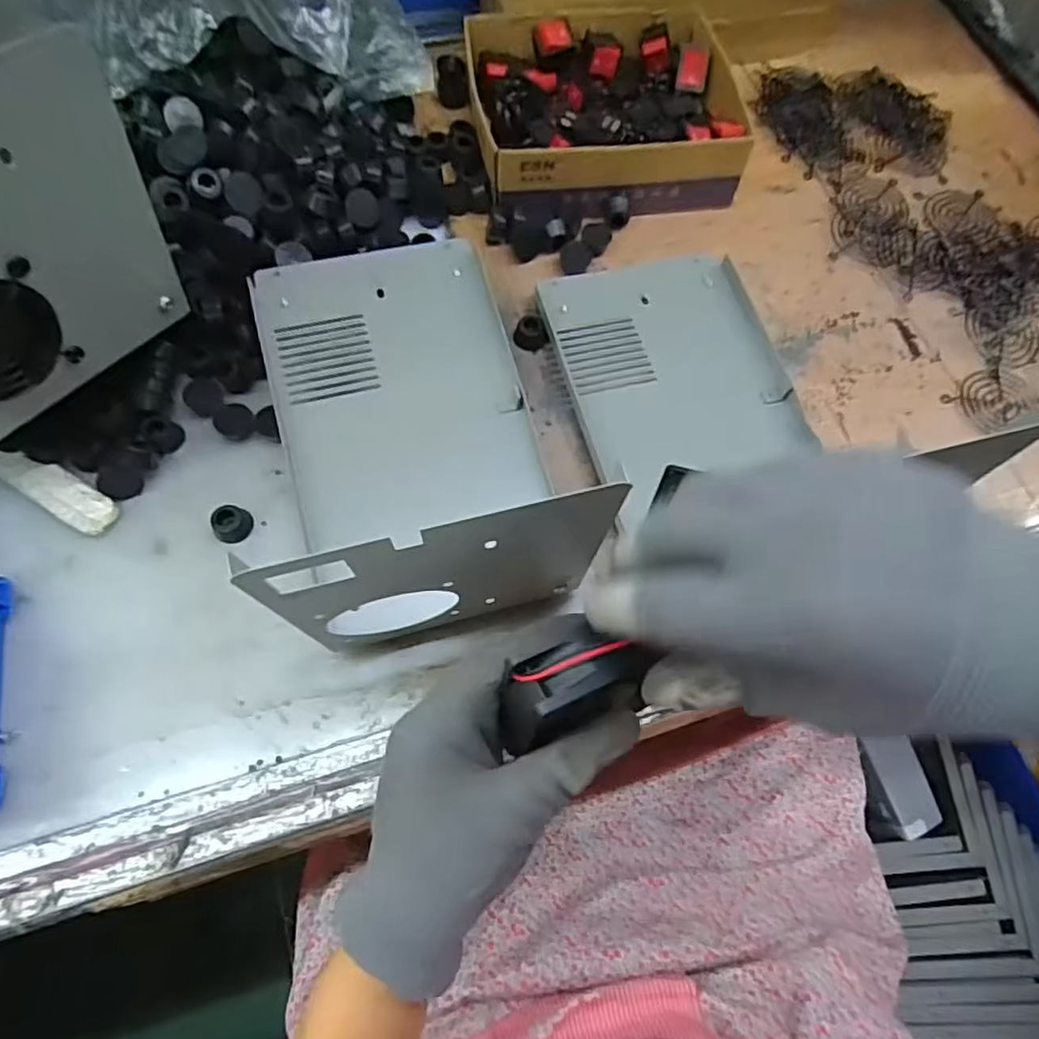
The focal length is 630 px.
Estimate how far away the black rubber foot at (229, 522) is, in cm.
40.7
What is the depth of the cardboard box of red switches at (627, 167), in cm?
52.1
